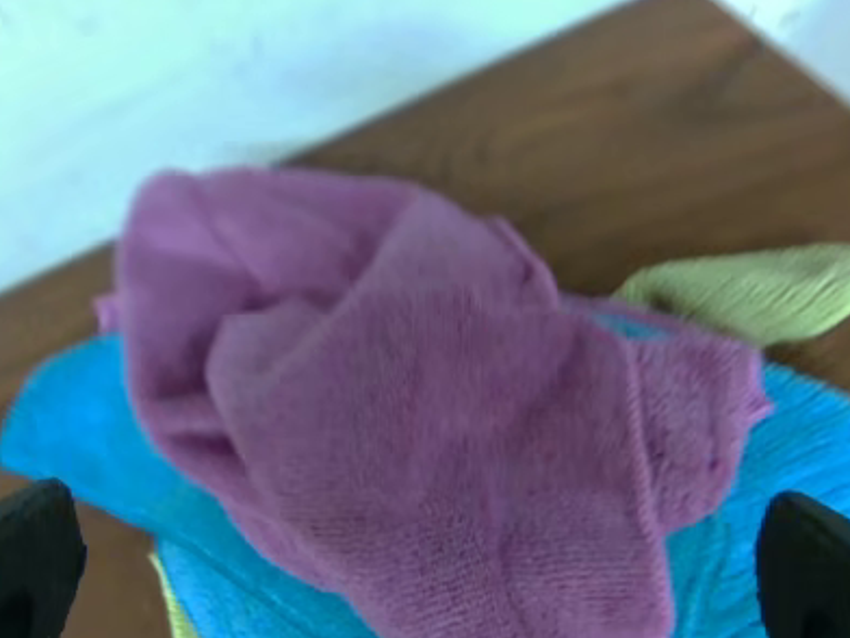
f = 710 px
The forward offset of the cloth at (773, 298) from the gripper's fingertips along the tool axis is 16.6 cm.
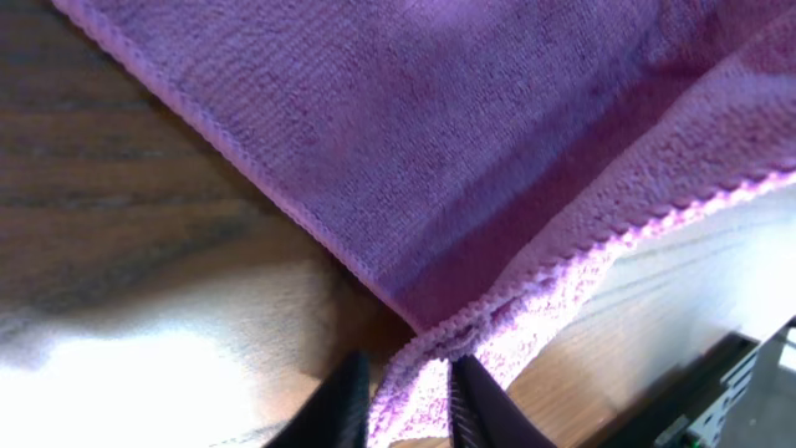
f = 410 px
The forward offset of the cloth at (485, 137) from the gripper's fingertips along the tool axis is 5.5 cm.
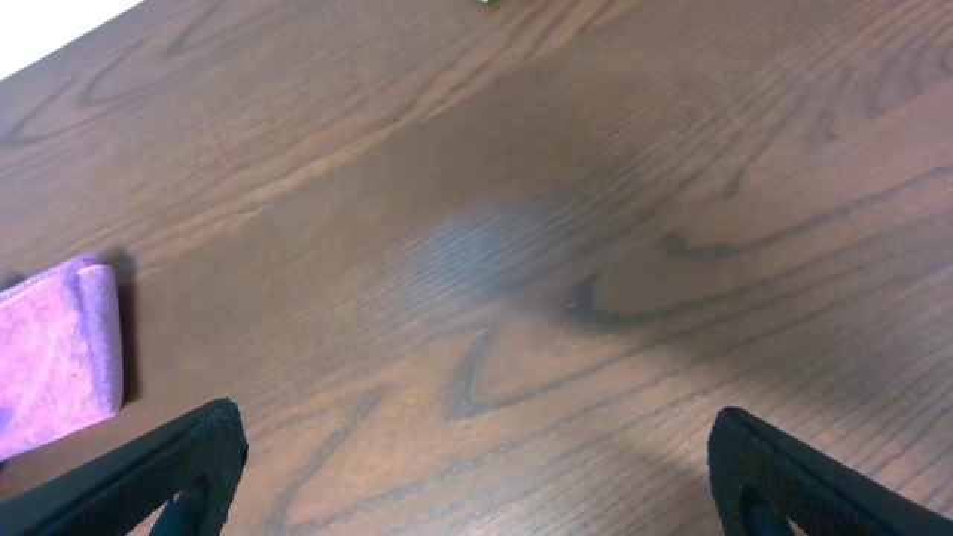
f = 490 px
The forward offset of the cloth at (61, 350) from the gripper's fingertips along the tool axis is 21.3 cm.
